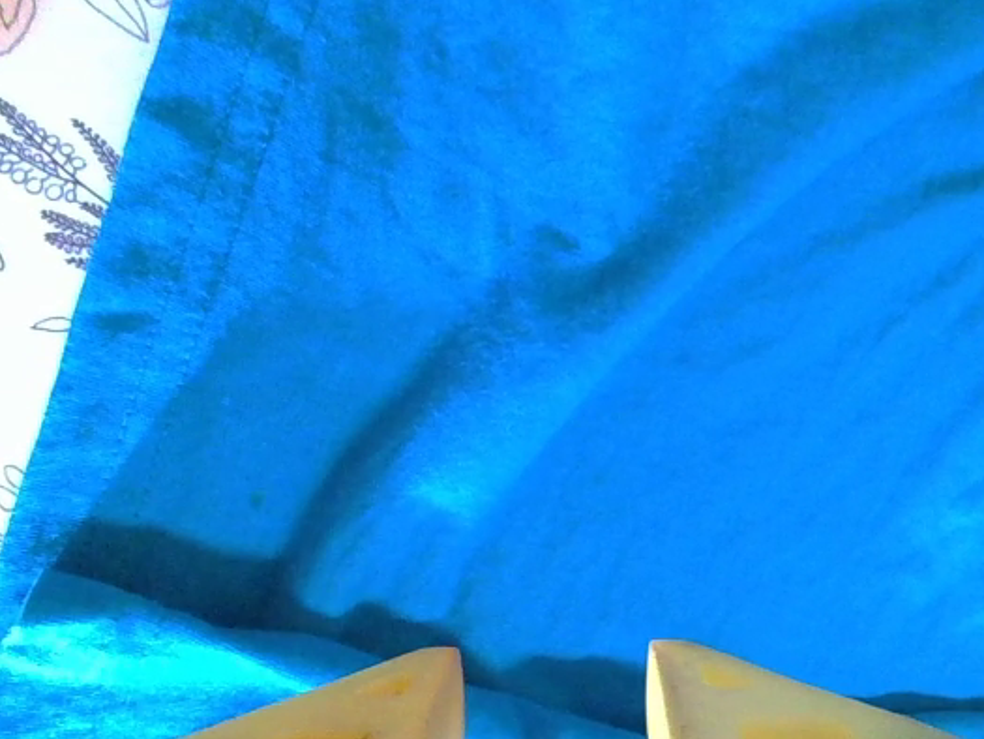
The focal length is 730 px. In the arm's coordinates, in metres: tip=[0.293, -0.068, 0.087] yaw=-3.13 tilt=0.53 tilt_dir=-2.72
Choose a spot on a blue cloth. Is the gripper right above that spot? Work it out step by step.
Blue cloth: pixel (546, 317)
Spot straight below the gripper: (400, 512)
Gap right in the picture ~ 0.035 m
Gap up in the picture ~ 0.038 m
Picture right, in the arm's axes = (cos(yaw), sin(yaw)) = (cos(-3.13), sin(-3.13)) = (-1.000, -0.012)
Picture up, in the arm's axes = (-sin(yaw), cos(yaw)) = (0.012, -1.000)
Move = gap right * picture right + gap up * picture up = 0.035 * (-1.000, -0.012) + 0.038 * (0.012, -1.000) = (-0.035, -0.038) m
Target = tip + move = (0.293, -0.068) + (-0.035, -0.038) = (0.258, -0.106) m
Length of the move = sqrt((-0.035)**2 + (-0.038)**2) = 0.052 m
Lined up (within 0.02 m)? 0.052 >= 0.02, so no
